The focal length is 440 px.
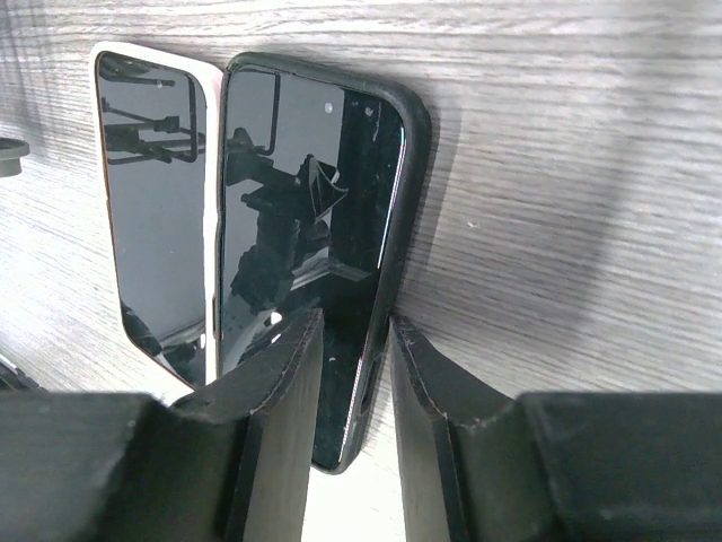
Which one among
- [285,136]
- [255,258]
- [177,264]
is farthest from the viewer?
[177,264]

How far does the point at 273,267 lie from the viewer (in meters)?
0.157

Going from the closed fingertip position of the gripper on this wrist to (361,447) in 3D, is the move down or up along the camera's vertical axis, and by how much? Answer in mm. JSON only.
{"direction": "down", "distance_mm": 54}

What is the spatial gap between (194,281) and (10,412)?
0.163m

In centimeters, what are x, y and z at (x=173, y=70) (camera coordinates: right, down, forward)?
(-6.7, -7.1, 15.5)

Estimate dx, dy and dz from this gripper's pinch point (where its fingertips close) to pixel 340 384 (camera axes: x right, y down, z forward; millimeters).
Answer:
(-5, 22, 6)

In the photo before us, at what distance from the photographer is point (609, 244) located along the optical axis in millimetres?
108

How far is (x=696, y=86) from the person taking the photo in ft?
0.296

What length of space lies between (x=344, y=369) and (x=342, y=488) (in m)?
0.077

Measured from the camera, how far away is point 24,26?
215mm

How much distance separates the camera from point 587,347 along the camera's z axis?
4.68 inches

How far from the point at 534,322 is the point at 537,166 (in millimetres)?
43

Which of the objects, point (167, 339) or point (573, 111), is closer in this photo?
point (573, 111)

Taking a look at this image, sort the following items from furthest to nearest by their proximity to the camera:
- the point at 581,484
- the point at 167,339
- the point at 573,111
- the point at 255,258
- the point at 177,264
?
the point at 167,339 → the point at 177,264 → the point at 255,258 → the point at 573,111 → the point at 581,484

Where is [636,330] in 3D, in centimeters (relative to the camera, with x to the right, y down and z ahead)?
(6.9, 1.5, 11.1)

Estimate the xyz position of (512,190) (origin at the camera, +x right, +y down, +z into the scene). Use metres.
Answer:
(0.040, -0.021, 0.117)

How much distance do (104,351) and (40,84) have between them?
16.0 cm

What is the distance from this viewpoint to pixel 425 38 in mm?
116

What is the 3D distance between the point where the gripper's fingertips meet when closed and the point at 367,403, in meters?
0.032

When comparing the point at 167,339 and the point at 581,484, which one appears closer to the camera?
the point at 581,484

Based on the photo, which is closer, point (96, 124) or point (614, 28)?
point (614, 28)

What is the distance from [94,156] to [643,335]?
243 mm

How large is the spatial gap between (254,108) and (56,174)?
174mm

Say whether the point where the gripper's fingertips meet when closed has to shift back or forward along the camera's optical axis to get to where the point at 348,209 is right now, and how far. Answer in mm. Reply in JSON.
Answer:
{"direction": "back", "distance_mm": 18}

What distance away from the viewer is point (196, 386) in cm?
21.4

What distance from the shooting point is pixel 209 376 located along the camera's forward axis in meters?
0.203

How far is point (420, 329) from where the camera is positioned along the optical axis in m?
0.147
